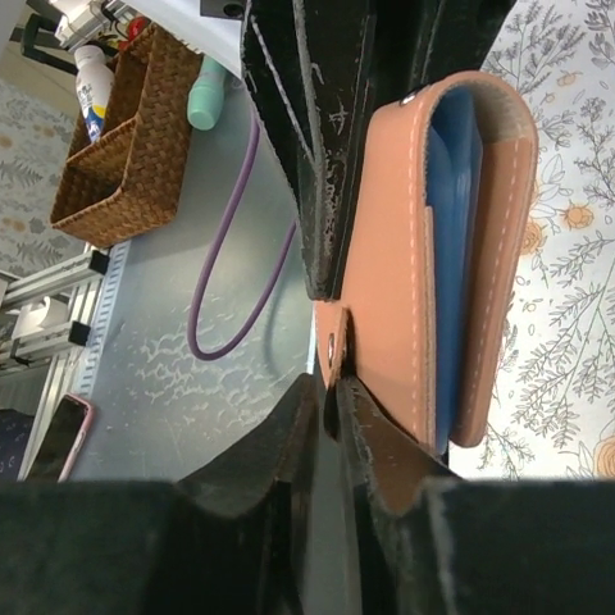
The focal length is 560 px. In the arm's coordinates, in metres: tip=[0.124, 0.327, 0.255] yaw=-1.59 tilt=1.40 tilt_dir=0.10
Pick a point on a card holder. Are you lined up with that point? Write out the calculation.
Card holder: at (386, 301)
Where the gripper would land if it went straight down: (569, 505)
Gap right in the picture ≈ 0.030 m, after correcting for the viewing angle (in raw pixels, the point is left of the landing spot)
Gap up in the picture ≈ 0.007 m
Picture right, in the arm's axes = (cos(yaw), sin(yaw)) = (cos(-1.59), sin(-1.59)) = (-0.019, -1.000)
Picture up, in the arm's axes = (-sin(yaw), cos(yaw)) = (1.000, -0.019)
Move = gap right × picture right + gap up × picture up = 0.030 × (-0.019, -1.000) + 0.007 × (1.000, -0.019) = (0.006, -0.030) m
Goal = tip + move = (0.124, 0.327) + (0.006, -0.030) = (0.130, 0.297) m
Length of the move = √(0.006² + (-0.030)²) = 0.031 m
Lined up (within 0.02 m)? 0.031 ≥ 0.02, so no
